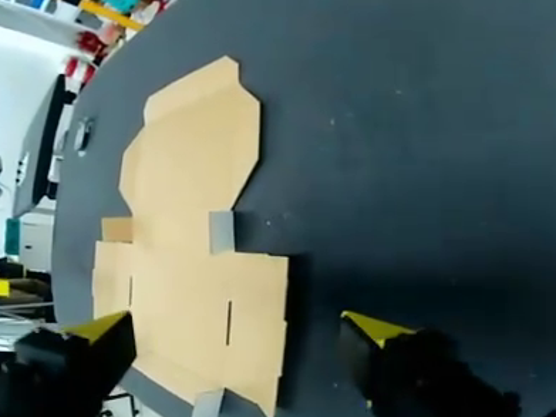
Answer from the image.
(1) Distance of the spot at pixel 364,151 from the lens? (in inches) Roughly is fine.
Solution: Maybe 9 in.
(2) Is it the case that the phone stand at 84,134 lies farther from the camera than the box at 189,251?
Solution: yes
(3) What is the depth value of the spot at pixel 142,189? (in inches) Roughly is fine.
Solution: 15 in, roughly.
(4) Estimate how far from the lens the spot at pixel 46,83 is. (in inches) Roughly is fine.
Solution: Roughly 96 in.
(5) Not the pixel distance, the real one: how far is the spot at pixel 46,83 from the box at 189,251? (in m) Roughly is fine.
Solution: Straight line: 3.63 m.
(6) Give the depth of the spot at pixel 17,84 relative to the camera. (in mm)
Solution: 2128 mm or so.
